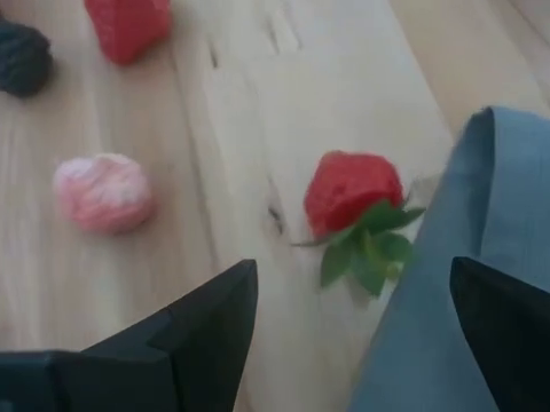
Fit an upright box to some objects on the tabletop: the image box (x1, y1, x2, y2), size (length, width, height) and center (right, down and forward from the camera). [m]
red strawberry: [304, 151, 403, 238]; [0.028, 0.023, 0.029]; [0.023, -0.003, 0.122] m
pink ball: [54, 153, 156, 233]; [0.027, 0.024, 0.024]; [-0.054, -0.002, 0.133] m

